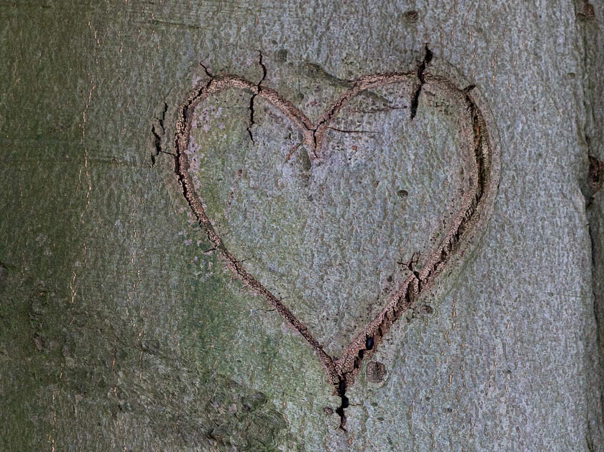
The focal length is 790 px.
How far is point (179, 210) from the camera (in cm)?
36.7
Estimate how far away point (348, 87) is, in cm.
36.5
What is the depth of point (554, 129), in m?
0.38
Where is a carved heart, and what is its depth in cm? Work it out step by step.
Location: (316, 149)
Edge pixels: (177, 113), (457, 251)
Span in pixels = sqrt((457 - 177)^2 + (251 - 113)^2) = 312 px
Physical span: about 14.4 cm
Depth = focal length * physical span / span in pixels = 790 * 14.4 / 312 = 36.5 cm
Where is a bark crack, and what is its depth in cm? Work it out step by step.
Location: (254, 98)
Edge pixels: (251, 144), (261, 51)
Span in pixels = sqrt((261 - 251)^2 + (144 - 51)^2) = 94 px
Physical span: about 4.3 cm
Depth = focal length * physical span / span in pixels = 790 * 4.3 / 94 = 36.1 cm
